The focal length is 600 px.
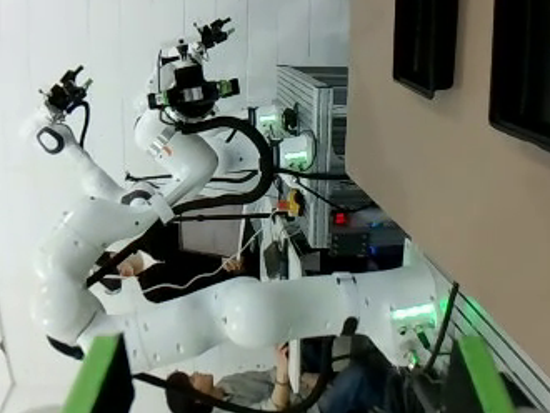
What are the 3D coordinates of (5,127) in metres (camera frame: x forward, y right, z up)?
(3.476, -1.702, 0.486)

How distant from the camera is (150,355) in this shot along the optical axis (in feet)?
3.330

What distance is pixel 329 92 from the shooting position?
2.048 m

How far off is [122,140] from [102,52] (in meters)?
0.566

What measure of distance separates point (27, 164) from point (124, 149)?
64.3 centimetres

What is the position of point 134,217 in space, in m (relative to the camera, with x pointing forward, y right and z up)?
(1.106, -0.266, -0.022)

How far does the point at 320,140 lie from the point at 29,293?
2662mm

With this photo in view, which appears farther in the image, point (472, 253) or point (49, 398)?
point (49, 398)

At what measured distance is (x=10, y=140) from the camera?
3505 mm

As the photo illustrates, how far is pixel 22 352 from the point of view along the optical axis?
391.3 cm

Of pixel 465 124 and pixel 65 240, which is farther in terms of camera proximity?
pixel 65 240

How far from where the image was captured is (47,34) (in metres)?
3.357

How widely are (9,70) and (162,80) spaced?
2.824 metres

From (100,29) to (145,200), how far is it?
2656mm

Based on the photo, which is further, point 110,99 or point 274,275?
point 110,99

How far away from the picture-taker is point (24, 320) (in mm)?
3853

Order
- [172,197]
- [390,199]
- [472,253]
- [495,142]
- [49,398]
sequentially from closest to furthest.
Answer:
1. [495,142]
2. [472,253]
3. [390,199]
4. [172,197]
5. [49,398]

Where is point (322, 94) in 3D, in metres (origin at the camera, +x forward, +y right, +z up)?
(2.048, 0.166, 0.392)

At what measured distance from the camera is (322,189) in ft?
7.083

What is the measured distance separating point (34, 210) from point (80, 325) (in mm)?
2928

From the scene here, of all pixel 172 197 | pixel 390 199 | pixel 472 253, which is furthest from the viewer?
pixel 172 197

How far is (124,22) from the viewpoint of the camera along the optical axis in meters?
3.420

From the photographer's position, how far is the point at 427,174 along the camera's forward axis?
74.4cm
